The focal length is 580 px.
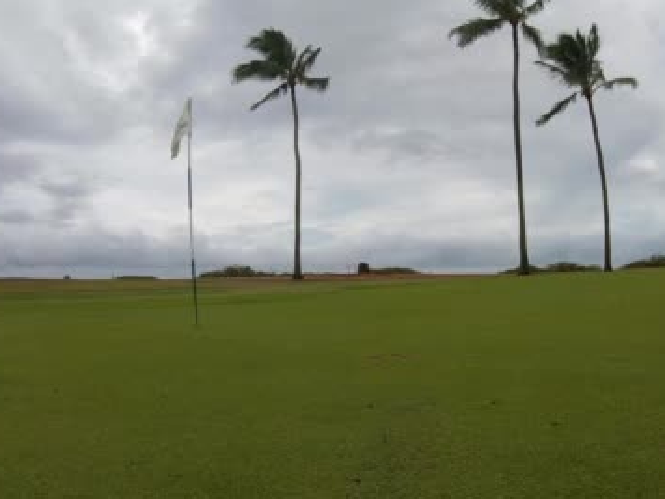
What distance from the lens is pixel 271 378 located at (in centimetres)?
508

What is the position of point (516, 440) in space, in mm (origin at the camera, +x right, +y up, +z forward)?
(993, -1027, 3022)

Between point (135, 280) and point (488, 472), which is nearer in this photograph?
point (488, 472)

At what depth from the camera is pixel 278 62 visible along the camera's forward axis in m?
30.4

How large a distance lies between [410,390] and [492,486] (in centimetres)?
188

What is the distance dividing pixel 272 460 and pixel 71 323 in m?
8.76

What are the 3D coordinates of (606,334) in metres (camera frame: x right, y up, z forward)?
(3.03, -0.95, 6.04)

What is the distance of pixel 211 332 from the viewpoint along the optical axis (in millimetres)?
8582

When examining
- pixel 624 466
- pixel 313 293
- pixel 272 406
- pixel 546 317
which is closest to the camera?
pixel 624 466

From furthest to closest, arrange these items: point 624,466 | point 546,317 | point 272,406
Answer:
point 546,317 > point 272,406 > point 624,466

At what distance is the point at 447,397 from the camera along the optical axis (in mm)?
4062

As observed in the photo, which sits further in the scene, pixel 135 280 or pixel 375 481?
pixel 135 280

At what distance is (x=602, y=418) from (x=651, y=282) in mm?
10144

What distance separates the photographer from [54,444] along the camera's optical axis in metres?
3.70

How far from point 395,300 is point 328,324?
12.4 feet

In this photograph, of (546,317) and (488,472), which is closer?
(488,472)

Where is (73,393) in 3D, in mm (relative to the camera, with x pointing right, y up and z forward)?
(-2021, -1143, 5020)

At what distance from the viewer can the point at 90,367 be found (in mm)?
6170

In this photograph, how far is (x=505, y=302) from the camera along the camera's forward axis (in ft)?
34.2

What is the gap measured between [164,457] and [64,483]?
47 centimetres

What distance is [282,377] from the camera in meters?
5.12

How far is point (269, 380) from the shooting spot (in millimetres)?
5013

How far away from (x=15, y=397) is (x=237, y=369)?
5.57 ft
